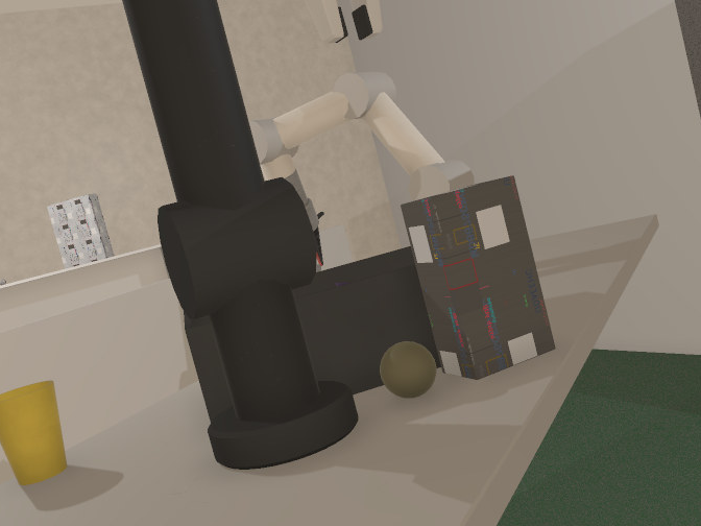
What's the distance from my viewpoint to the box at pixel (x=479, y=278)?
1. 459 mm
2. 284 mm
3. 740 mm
3. 740 mm
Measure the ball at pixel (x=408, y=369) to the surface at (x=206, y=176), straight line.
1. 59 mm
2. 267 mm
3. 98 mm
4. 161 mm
2. 267 mm
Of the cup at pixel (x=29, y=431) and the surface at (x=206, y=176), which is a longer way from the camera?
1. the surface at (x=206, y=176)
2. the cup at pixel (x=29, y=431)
2. the cup at pixel (x=29, y=431)
